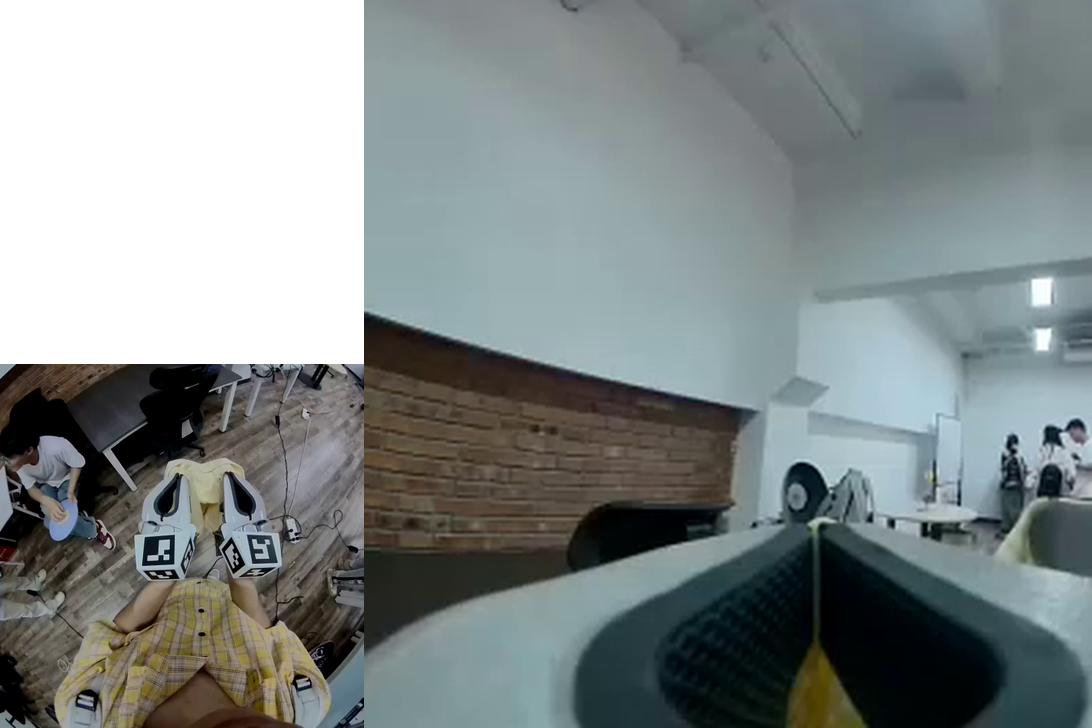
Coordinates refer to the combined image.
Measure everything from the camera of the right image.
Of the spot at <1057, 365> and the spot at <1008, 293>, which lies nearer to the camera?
spot at <1008, 293>

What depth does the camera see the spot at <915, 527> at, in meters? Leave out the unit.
3.64

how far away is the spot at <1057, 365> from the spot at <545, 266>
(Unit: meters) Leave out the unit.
6.77

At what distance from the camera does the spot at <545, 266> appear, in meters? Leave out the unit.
1.42

